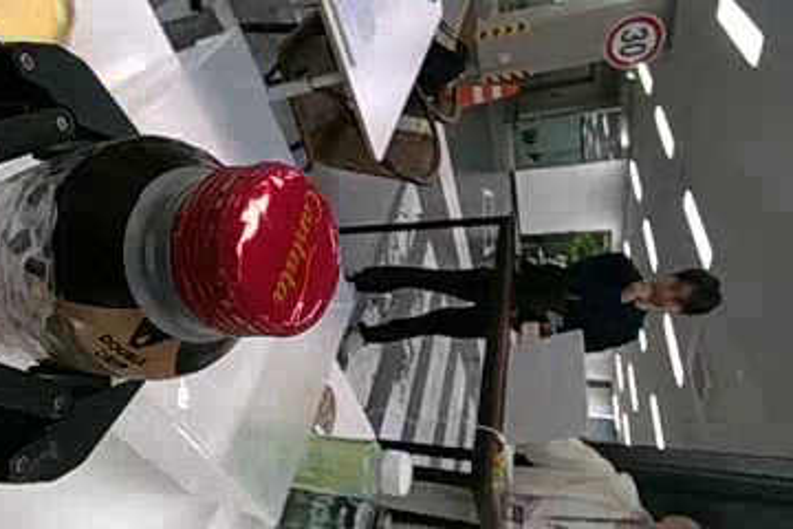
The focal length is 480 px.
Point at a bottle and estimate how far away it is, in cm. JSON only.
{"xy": [349, 468], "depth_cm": 45.3}
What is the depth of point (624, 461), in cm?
179.0
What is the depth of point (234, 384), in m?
0.509
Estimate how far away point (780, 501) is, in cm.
151.3
